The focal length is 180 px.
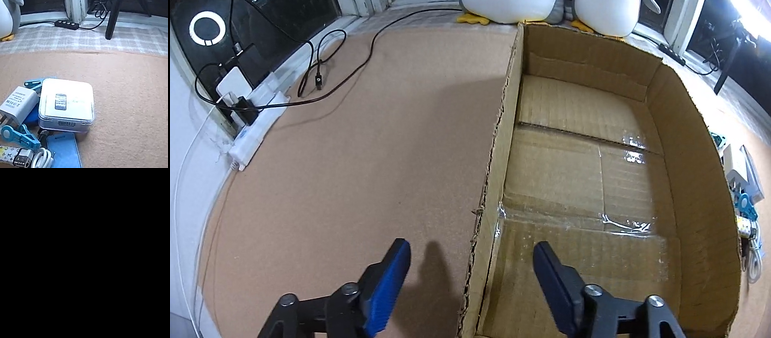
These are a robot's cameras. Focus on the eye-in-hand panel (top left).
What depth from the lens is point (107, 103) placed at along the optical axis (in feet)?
0.902

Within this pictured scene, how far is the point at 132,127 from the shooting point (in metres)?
0.241

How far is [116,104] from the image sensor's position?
0.894ft

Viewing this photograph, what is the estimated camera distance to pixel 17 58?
1.236 ft

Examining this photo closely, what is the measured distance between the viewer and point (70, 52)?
1.261ft

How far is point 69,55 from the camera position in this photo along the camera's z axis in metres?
0.377

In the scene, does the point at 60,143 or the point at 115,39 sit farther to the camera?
the point at 115,39

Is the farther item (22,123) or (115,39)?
(115,39)

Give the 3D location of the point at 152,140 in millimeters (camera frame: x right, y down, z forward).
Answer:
(94, 69, 226)

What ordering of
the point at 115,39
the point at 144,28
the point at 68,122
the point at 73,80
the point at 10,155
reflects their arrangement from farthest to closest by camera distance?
the point at 144,28
the point at 115,39
the point at 73,80
the point at 68,122
the point at 10,155

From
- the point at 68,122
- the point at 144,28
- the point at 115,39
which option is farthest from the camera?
the point at 144,28

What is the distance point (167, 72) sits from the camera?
336 mm

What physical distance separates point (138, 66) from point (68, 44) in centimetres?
16.4

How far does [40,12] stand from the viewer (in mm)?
538

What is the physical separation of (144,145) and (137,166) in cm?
3.2

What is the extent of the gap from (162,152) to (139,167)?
0.133 feet

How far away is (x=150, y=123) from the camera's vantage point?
9.69 inches

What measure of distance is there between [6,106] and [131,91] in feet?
0.627

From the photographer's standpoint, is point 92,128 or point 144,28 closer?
point 92,128

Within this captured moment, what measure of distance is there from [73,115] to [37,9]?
17.04 inches

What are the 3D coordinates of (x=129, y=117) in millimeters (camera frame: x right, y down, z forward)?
(66, 46, 254)

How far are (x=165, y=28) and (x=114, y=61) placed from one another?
0.268 metres

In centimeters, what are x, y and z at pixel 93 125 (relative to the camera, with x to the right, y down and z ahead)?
(1.3, 5.5, 24.4)
